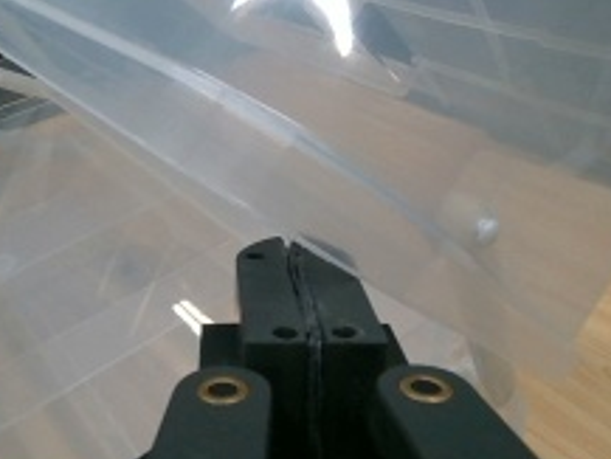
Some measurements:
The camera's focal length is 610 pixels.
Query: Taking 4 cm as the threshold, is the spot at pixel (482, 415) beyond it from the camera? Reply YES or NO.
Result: YES.
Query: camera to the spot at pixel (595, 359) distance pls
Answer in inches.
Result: 14.5 in or so.
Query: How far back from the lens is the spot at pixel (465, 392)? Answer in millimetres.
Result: It's about 72 mm away.
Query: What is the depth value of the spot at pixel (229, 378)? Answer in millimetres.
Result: 72 mm from the camera.
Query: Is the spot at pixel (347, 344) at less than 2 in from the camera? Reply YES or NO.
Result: NO.
